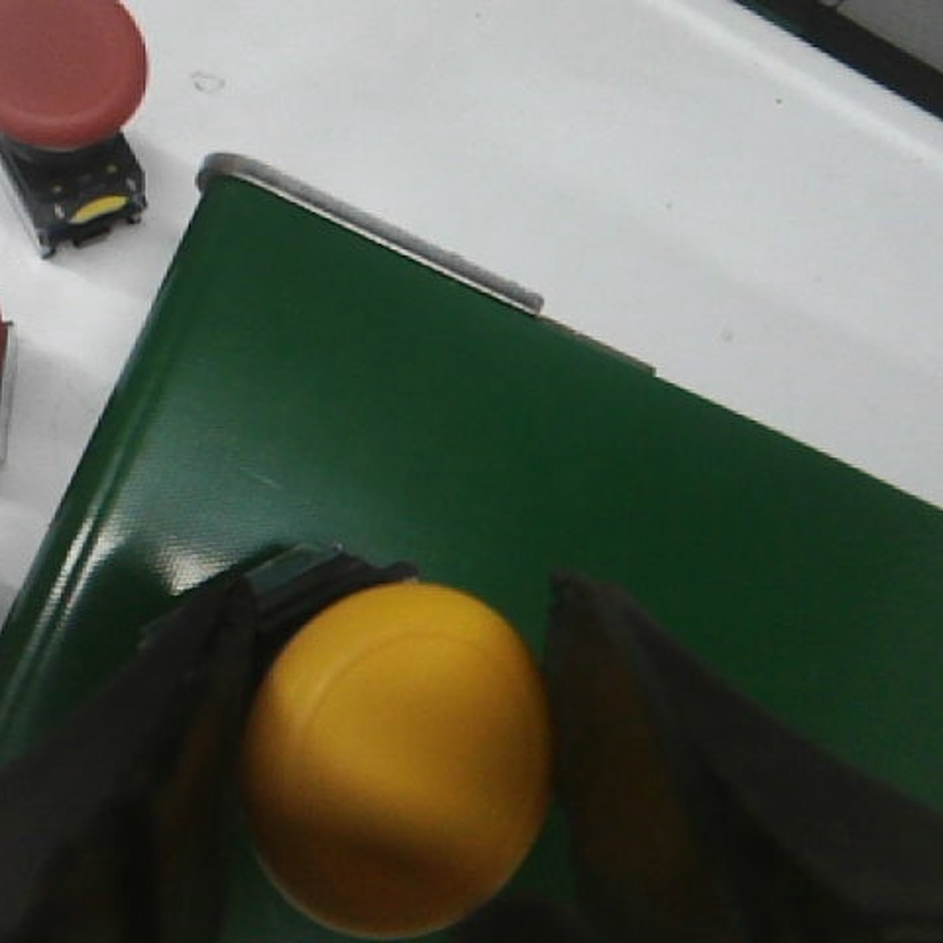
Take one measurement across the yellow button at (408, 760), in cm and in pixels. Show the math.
Physical size ≈ 3.6 cm
Opposite edges: (244, 760), (551, 760)
Size in pixels = 551 - 244 = 307 px
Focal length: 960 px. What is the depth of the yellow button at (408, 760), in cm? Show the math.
Depth = focal length · physical size / size in pixels = 960 · 3.6 / 307 = 11.3 cm
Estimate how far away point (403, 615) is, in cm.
11.2
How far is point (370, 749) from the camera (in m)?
0.106
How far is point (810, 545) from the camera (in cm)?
23.3
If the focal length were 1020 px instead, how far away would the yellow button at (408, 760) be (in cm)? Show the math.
Depth = focal length · physical size / size in pixels = 1020 · 3.6 / 307 = 12.0 cm
